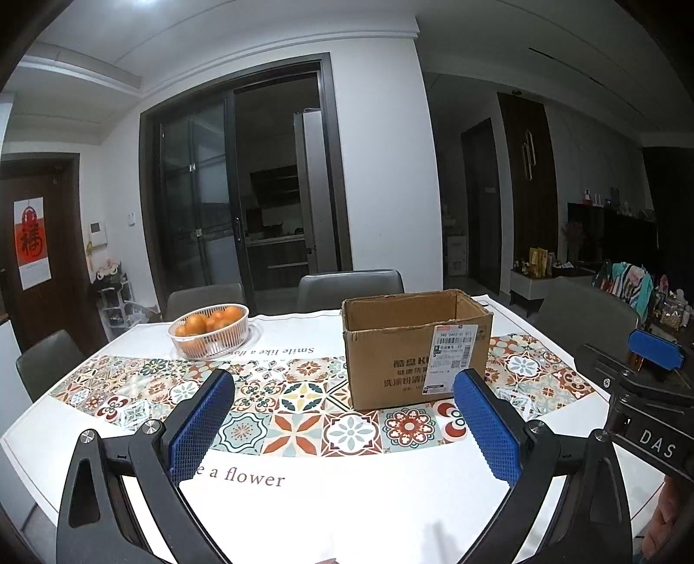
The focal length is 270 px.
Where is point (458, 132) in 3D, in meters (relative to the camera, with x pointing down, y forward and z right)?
(-2.307, 3.023, 1.627)

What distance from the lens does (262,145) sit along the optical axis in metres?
3.185

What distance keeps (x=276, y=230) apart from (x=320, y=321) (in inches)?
127.45

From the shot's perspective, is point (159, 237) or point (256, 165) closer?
point (159, 237)

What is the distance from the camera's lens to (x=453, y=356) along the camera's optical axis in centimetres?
37.7

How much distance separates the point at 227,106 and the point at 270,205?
86.75 inches

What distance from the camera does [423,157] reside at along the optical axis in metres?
1.425

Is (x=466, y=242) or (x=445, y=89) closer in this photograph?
(x=445, y=89)

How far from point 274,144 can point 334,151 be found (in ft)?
7.601

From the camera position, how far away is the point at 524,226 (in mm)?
2198

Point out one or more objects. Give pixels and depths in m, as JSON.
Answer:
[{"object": "table", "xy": [347, 512], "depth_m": 0.234}, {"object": "open brown cardboard box", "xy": [417, 347], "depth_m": 0.371}]

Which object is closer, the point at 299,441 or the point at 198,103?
the point at 299,441

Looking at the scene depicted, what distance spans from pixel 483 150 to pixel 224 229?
292.2 cm

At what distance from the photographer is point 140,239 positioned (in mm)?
1597

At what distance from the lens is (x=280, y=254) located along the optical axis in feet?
11.617

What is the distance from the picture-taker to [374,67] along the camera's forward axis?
1.235m

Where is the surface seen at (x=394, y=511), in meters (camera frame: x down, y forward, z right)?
(0.249, 0.229, 0.058)

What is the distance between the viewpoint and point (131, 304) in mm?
1586
